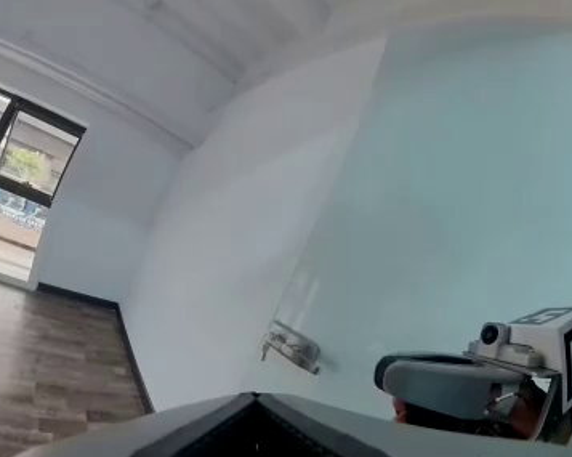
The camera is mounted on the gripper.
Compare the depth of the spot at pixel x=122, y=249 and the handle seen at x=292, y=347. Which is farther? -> spot at pixel x=122, y=249
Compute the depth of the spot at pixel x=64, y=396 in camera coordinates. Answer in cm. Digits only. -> 82
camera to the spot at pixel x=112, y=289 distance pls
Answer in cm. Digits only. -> 212
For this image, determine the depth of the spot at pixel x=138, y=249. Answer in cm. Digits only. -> 228
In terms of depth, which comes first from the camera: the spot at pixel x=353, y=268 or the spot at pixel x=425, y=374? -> spot at pixel x=425, y=374
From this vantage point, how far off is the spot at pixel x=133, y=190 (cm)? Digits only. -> 222
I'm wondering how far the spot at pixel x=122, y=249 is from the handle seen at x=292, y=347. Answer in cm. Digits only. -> 233
